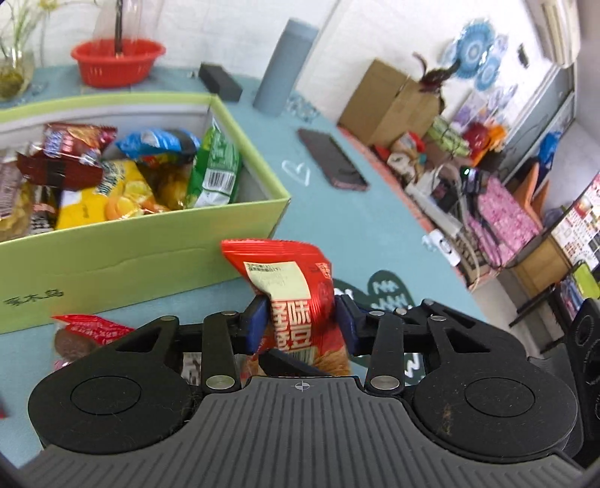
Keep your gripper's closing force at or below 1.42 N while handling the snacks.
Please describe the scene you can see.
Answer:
My gripper is at a table, with a snack packet between its fingers. Beside it is an open box filled with colourful wrapped snacks, and a phone and a tall cylinder sit further back. Cluttered belongings, including a cardboard box and a patterned pink item, fill the background.
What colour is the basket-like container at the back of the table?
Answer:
The container is red.
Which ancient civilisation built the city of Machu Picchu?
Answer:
The Inca
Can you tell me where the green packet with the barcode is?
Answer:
It is inside the open box, with the other packets.
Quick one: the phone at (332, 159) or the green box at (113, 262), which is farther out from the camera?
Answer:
phone
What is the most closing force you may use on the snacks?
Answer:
1.42 N
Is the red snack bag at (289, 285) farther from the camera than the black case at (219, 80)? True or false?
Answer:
false
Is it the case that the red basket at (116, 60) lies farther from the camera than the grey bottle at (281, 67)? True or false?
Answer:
false
